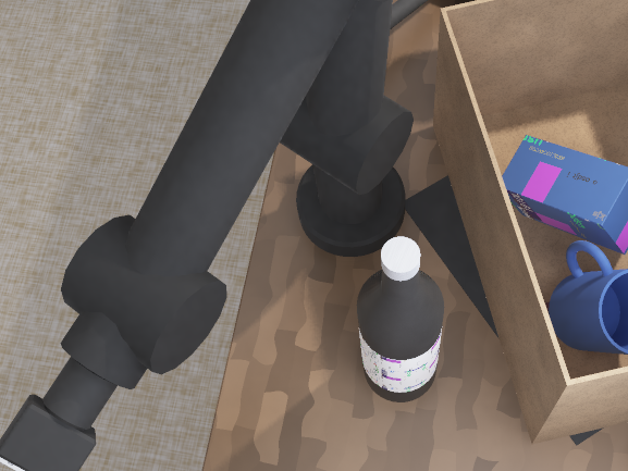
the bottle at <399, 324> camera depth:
802 millimetres.
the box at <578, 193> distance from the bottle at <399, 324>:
267 millimetres.
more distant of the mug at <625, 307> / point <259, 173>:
The mug at <625, 307>.
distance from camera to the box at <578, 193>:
950 millimetres.
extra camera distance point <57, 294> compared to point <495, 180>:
1168 millimetres.
